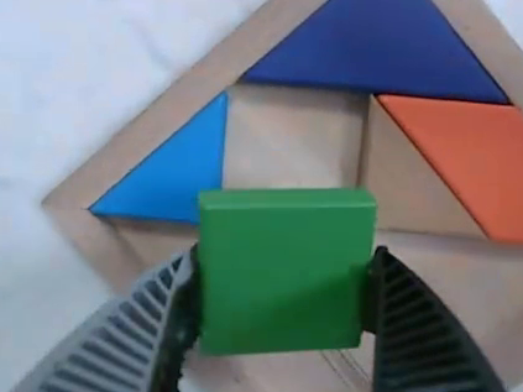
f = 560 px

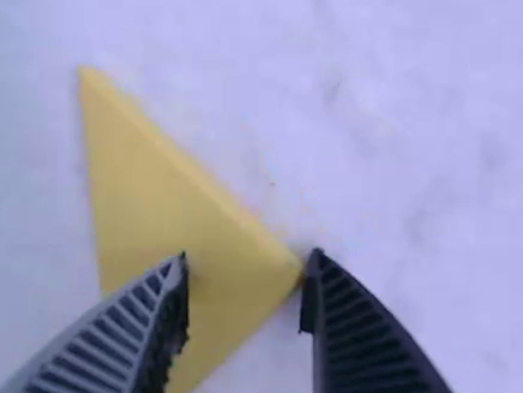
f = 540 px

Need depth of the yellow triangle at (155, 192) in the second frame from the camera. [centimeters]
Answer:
12.2
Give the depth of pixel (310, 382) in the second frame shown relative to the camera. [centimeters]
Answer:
12.8
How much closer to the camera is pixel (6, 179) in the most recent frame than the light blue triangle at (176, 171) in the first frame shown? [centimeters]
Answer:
2.0
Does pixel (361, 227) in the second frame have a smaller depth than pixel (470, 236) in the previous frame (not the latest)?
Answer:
yes
